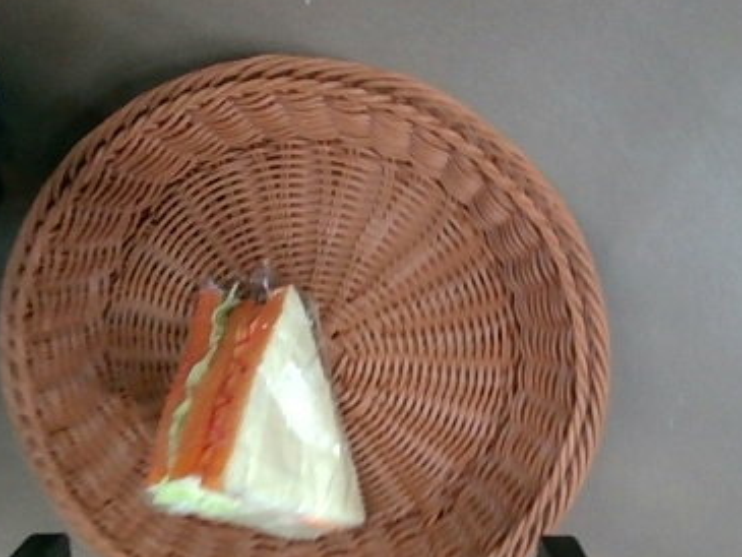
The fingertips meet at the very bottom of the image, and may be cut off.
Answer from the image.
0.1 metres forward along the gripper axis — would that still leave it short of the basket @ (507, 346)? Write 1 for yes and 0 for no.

1

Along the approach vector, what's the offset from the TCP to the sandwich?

0.169 metres.

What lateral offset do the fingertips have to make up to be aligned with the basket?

0.085 metres to the right.

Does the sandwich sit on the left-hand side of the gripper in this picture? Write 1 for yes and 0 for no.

1

